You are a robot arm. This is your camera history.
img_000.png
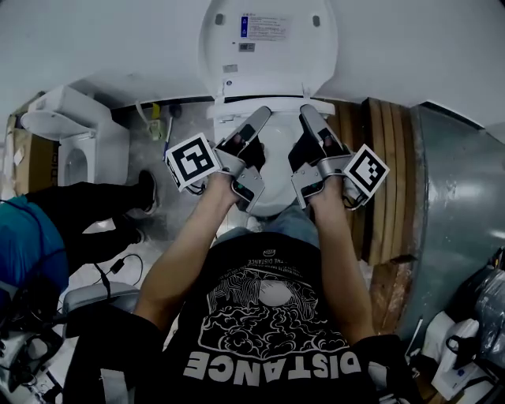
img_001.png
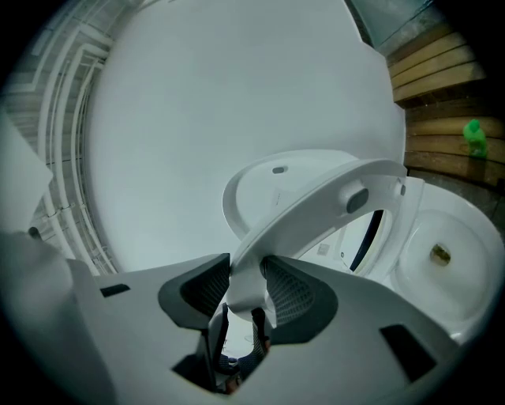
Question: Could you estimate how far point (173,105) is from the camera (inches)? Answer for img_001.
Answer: 15.3 inches

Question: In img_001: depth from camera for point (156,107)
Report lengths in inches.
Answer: 15.5 inches

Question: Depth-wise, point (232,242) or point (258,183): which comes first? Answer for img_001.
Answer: Point (258,183)

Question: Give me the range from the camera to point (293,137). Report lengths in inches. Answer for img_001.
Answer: 15.4 inches

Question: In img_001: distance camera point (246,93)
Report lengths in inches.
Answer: 14.2 inches

